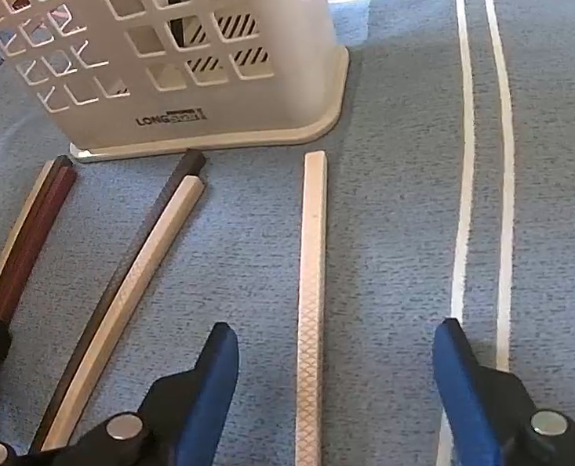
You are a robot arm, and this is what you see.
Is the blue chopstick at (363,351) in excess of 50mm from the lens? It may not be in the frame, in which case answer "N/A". N/A
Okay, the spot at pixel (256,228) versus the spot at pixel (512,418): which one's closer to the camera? the spot at pixel (512,418)
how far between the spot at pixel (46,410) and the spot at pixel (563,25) 249mm
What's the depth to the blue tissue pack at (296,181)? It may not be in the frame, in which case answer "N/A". N/A
